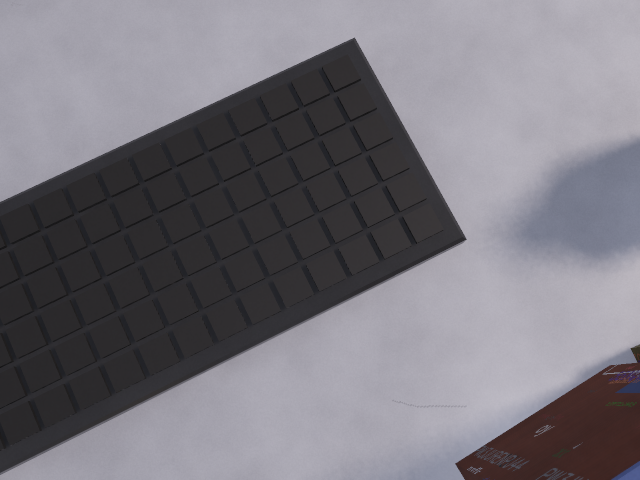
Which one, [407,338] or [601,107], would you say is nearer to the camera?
[407,338]

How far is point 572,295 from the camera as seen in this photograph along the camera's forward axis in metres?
0.390

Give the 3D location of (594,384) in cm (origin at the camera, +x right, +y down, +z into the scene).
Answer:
(13.5, 7.1, 35.8)

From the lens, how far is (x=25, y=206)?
0.383m

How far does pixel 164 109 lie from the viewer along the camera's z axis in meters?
0.413

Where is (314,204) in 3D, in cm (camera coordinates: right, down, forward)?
(-0.3, -1.9, 38.6)

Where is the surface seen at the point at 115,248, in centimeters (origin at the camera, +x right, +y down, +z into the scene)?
(-10.7, 0.4, 37.9)

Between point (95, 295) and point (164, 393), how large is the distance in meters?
0.062

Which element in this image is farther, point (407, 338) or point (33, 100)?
point (33, 100)

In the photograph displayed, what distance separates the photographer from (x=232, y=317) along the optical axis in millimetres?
371

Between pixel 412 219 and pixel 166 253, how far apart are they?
0.426ft

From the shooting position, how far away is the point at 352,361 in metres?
0.383

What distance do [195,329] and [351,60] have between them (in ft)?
0.557

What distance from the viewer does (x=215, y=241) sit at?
1.245 feet

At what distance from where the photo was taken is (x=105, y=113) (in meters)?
0.412

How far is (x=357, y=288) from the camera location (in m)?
0.377

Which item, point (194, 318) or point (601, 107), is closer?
point (194, 318)

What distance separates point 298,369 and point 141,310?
0.285 feet

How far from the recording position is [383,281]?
38.2 centimetres

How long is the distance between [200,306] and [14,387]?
0.100m

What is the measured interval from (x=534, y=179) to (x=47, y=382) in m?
0.280
